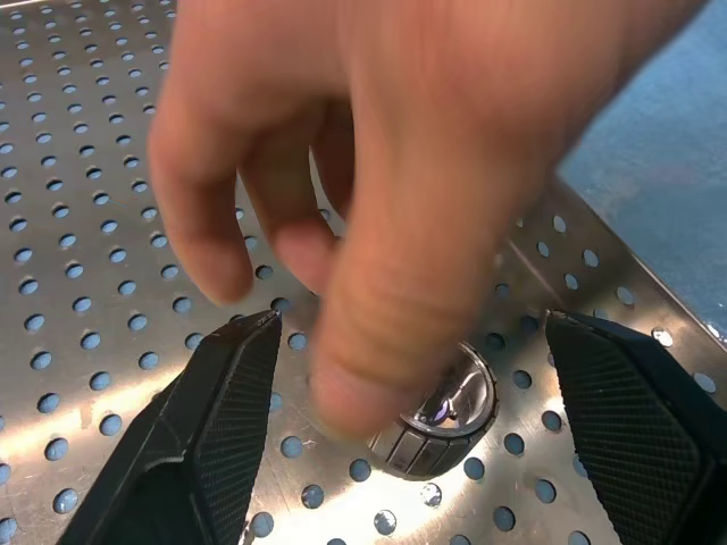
| nearer item, the spot at [151, 430] vs the spot at [34, 519] | the spot at [151, 430] |
| sensor-to-spot at [490, 336] distance | 16.8 cm |
| range to the spot at [25, 369] | 15.5 cm |
| closer to camera (the spot at [134, 301] vs the spot at [101, 427]) | the spot at [101, 427] |
